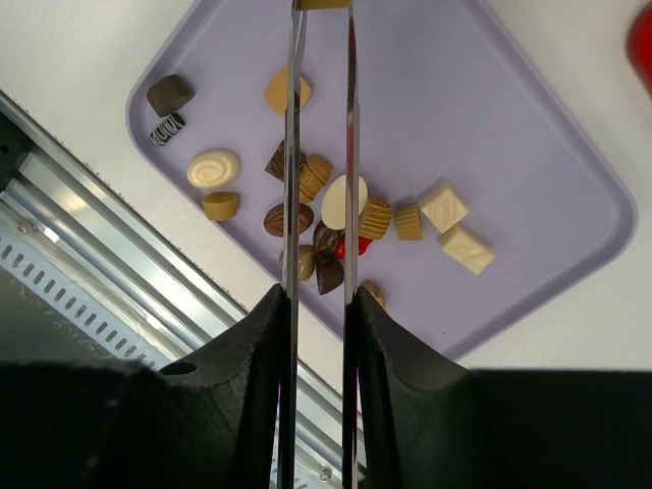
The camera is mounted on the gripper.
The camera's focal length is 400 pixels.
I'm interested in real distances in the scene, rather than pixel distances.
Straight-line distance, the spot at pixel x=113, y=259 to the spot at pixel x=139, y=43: 16.8 centimetres.
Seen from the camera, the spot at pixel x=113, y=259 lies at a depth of 32.8 centimetres.
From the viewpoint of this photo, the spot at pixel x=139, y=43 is 26.2 centimetres away.
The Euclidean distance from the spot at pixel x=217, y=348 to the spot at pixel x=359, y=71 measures 21.7 centimetres.
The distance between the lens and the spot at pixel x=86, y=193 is 30.9 centimetres.
